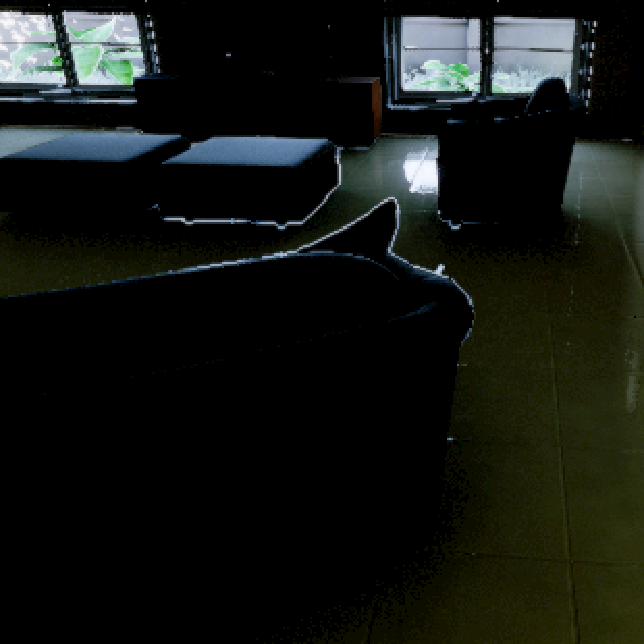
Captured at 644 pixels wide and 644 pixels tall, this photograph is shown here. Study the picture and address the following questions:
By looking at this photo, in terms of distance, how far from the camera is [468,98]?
635cm

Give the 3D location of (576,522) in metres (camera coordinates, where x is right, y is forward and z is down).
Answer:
(0.75, 1.86, 0.58)

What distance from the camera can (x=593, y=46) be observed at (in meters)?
5.75

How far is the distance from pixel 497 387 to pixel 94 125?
636 centimetres

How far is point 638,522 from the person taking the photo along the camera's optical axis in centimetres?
182

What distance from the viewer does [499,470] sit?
2.10 metres

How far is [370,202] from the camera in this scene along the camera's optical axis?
4.71 metres

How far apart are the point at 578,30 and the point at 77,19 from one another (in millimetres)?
10989

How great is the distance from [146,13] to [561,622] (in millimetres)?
6791

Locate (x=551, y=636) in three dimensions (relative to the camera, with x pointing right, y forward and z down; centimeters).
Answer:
(56, 156, 76)

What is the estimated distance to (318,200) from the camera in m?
4.51

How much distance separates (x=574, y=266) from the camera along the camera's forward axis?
3459 millimetres

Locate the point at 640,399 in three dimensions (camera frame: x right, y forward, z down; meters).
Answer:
(1.20, 2.33, 0.29)

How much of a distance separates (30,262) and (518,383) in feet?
9.41

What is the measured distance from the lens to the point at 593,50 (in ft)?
19.0

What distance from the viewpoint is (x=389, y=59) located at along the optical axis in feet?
20.9

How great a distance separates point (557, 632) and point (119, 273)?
2978 millimetres
